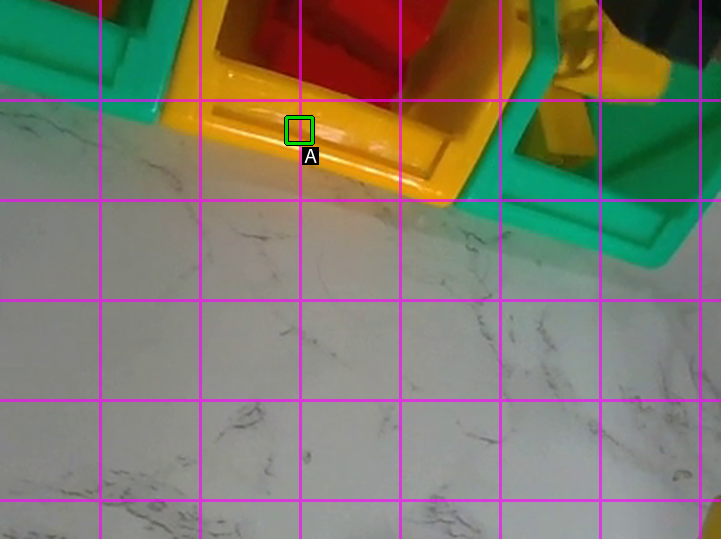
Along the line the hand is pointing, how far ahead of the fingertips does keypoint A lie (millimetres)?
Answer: Counting only the direction the gripper points, keypoint A is ahead of the jaw tips by 187 mm.
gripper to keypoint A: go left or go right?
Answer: To bring the tool in line with keypoint A, nudge it left.
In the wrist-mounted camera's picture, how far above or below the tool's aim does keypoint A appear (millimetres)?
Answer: In the tool frame, the up-or-down offset from the tool line to keypoint A is 1 mm up.
